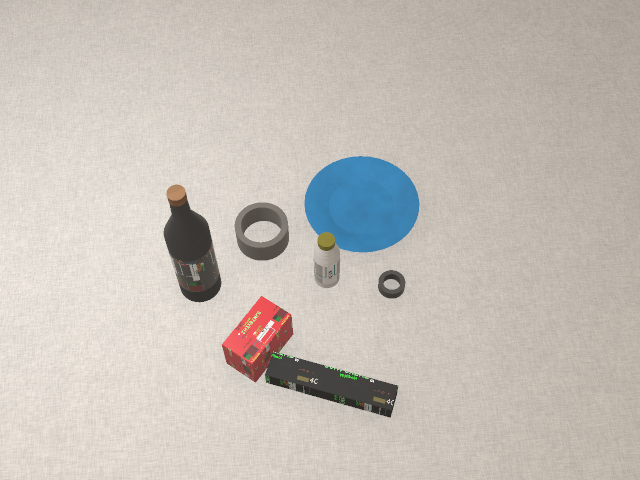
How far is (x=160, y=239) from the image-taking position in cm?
170.9

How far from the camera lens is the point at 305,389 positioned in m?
1.528

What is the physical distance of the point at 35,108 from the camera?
187.7cm

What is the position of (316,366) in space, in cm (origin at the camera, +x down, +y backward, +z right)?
(21.5, -153.3, -0.6)

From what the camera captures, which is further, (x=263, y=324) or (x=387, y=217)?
(x=387, y=217)

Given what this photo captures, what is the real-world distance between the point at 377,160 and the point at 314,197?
15.0 centimetres

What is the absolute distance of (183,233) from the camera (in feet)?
4.789

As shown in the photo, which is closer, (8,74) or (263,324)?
(263,324)

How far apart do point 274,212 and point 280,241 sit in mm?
65

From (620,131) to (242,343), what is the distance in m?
0.892

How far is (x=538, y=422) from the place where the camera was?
1515 millimetres

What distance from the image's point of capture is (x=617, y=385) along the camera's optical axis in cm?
154.6

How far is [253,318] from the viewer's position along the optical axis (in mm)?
1532

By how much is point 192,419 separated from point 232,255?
323 mm

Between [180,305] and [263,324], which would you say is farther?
[180,305]

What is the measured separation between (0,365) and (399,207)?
780 mm

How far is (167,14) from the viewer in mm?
2009

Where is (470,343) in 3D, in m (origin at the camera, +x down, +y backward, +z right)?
(0.182, -1.590, 0.265)

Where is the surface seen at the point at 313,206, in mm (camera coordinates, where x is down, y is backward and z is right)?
(-64, -1727, -12)

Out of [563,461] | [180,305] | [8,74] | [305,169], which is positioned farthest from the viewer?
[8,74]

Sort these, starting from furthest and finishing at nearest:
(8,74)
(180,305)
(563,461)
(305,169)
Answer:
(8,74)
(305,169)
(180,305)
(563,461)

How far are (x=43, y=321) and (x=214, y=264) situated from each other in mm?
334

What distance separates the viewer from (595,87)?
1.884 m
